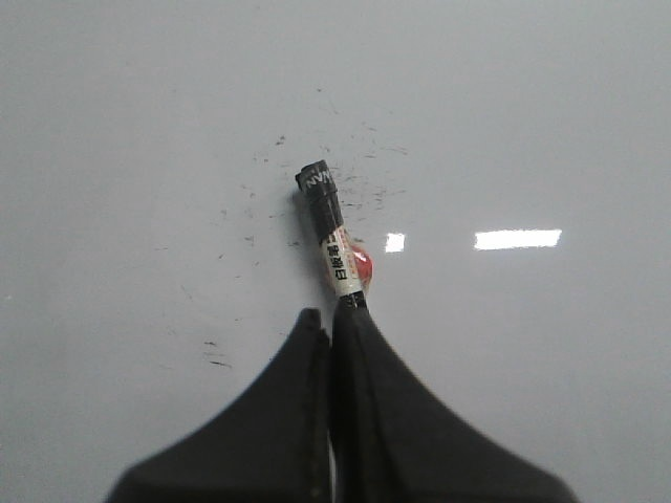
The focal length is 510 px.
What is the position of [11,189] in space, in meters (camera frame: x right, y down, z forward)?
(-0.209, -0.025, 0.332)

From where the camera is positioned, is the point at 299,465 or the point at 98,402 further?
the point at 98,402

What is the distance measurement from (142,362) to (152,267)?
0.06 meters

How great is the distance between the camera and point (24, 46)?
342mm

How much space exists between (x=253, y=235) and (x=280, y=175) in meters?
0.04

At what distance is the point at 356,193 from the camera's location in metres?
0.32

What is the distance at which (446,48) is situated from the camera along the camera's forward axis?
1.087 feet

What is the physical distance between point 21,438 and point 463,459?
341mm

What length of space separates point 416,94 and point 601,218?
0.14 meters

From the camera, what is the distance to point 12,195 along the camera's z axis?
332mm

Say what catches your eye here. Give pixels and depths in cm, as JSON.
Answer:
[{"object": "whiteboard", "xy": [127, 157], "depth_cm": 33.1}, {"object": "black marker", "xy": [333, 236], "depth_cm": 27.9}]

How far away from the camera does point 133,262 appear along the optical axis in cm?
32.4

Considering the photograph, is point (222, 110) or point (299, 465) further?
point (222, 110)

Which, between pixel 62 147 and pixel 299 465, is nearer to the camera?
pixel 299 465

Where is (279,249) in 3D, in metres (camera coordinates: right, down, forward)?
(-0.036, 0.014, 0.322)

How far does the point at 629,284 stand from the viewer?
31.4 centimetres

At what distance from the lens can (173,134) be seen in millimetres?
331

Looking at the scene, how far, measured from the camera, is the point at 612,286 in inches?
12.38
